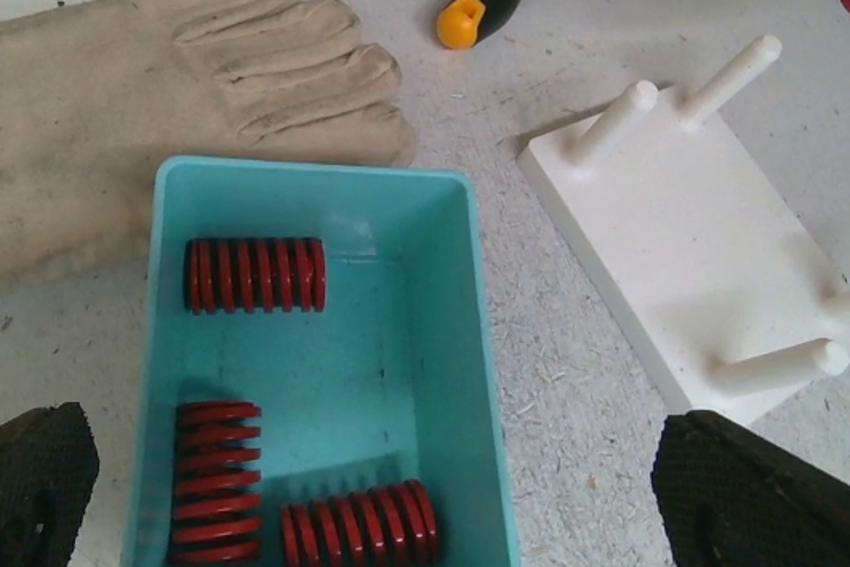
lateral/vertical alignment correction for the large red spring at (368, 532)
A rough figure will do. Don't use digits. Zero centimetres left, eleven centimetres down
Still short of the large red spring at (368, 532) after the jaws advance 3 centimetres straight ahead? Yes
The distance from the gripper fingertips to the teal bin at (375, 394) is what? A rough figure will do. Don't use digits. Sixteen centimetres
